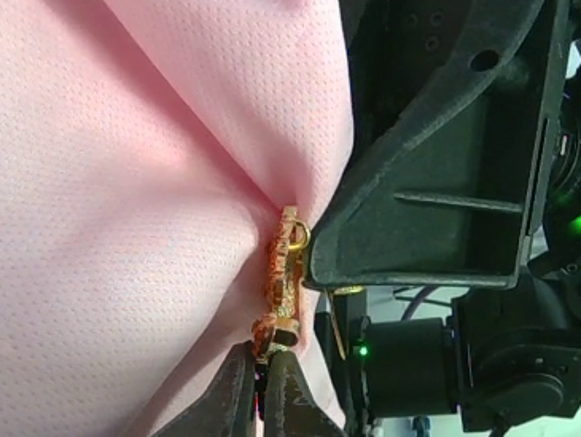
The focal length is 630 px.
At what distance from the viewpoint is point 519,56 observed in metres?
0.19

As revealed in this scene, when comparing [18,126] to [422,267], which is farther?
[422,267]

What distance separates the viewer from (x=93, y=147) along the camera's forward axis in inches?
5.91

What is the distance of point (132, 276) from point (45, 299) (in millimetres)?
20

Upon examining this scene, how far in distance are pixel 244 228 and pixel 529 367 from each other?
0.24 metres

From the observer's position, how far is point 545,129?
0.19m

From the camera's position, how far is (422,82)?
0.21 meters

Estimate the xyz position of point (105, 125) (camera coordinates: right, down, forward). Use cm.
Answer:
(-4.5, -2.2, 15.5)

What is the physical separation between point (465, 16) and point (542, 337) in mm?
202

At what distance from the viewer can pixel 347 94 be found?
6.06 inches

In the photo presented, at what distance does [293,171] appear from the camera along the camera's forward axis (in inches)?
6.18

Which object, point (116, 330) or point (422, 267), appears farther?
point (422, 267)

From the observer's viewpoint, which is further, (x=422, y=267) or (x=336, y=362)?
(x=336, y=362)

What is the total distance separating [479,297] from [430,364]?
50 millimetres

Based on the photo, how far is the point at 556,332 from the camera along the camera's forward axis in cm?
33.6

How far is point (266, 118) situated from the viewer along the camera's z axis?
0.15 meters

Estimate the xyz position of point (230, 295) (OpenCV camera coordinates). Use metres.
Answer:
(-0.015, 0.020, 0.157)
